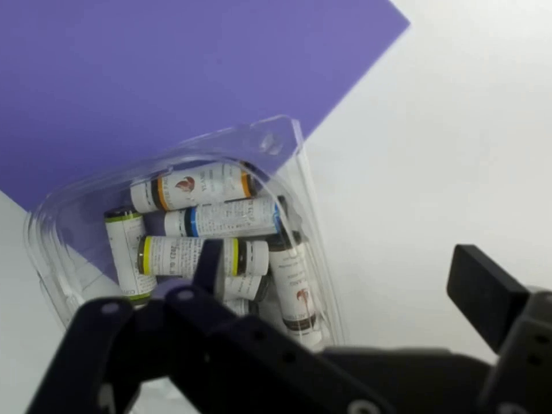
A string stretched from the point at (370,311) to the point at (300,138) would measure 13.7 cm.
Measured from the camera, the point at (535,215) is 28.1 cm away.
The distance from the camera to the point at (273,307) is 29.2 cm.
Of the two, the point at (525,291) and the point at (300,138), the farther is the point at (300,138).
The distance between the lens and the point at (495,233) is 28.6 cm.
